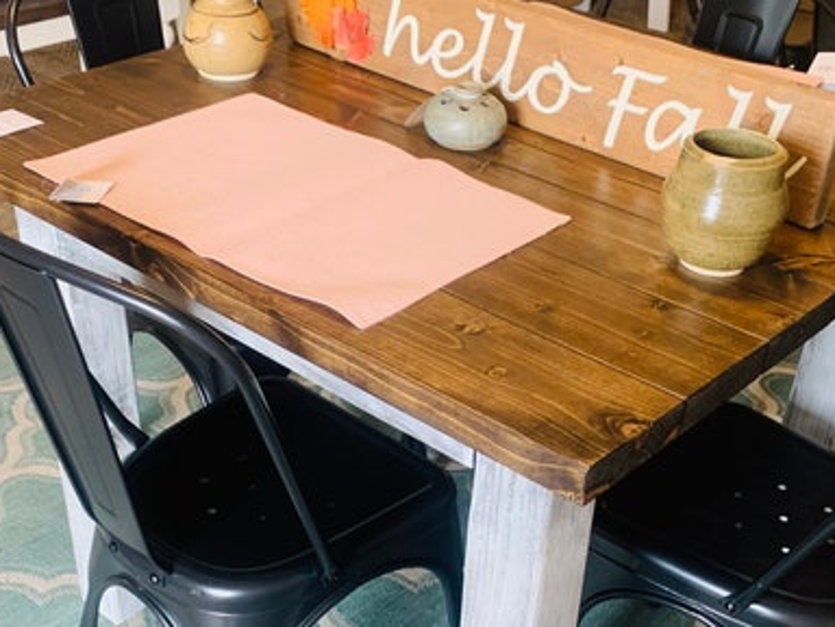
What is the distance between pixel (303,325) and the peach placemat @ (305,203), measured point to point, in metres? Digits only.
0.205
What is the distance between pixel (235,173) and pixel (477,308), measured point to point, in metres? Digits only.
0.318
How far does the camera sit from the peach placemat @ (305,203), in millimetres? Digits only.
1508
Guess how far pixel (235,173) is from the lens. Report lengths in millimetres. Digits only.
1561
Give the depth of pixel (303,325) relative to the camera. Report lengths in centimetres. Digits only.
134.2
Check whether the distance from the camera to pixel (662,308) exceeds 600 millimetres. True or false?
true
